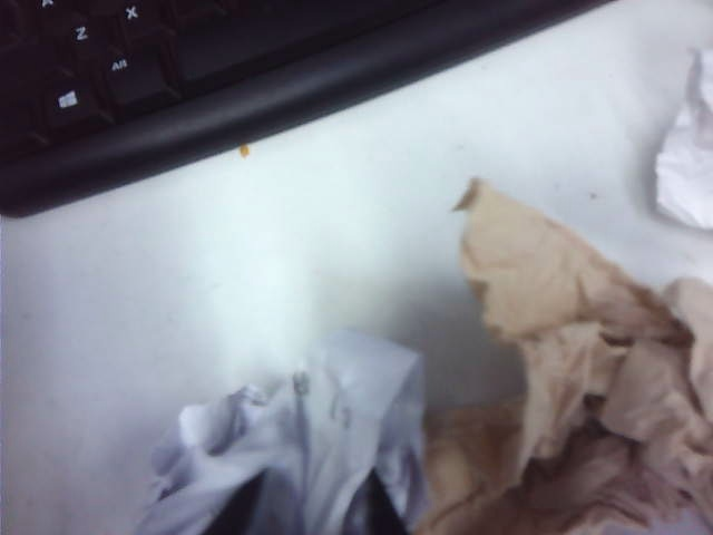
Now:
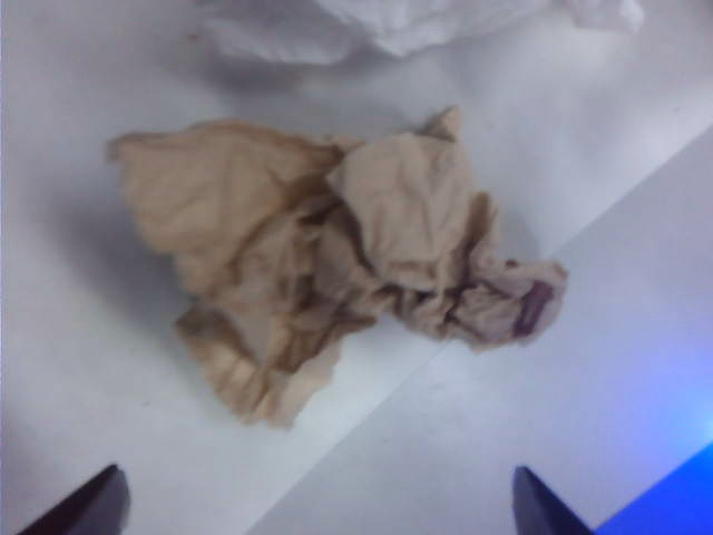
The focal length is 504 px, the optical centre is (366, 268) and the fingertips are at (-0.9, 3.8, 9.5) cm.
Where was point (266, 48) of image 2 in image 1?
[701, 210]
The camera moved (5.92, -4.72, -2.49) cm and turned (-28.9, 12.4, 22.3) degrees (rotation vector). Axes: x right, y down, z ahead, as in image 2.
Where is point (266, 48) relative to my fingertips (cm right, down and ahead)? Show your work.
In image 1: (701, 210)
Lens distortion: small
Corrected for the turn = (701, 210) rotated by (28.9, -12.4, -22.3) degrees = (523, -193)
Parallax in x = 523 − 266 = 257 px
Pixels from centre = 523 − 366 = 157 px
Depth = (focal length × move right − pixels from centre × move ahead) ÷ parallax = (504 × 5.92 − 157 × (-2.49)) ÷ 257 = (2983.68 − (-390.93)) ÷ 257 = 3374.61 ÷ 257 = 13.1 cm
Right of the camera = (x − centre x) × depth ÷ focal length = (266 − 366) × 13.1 ÷ 504 = -2.6 cm
Down from the camera = (y − centre y) × depth ÷ focal length = (48 − 268) × 13.1 ÷ 504 = -5.7 cm
From the fingertips = (right, down, depth) − fingertips = (-2.6, -5.7, 13.1) − (-0.9, 3.8, 9.5) = (-1.7, -9.5, 3.6) cm
If I closed now, would that point be between the fingertips? no
